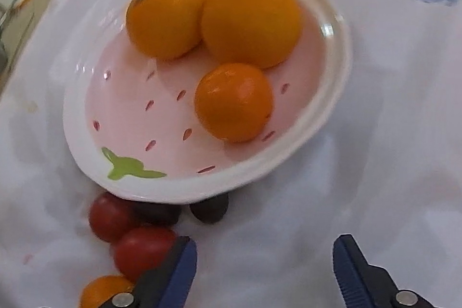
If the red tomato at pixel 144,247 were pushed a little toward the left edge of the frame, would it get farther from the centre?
yes
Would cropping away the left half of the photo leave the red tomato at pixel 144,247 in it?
no
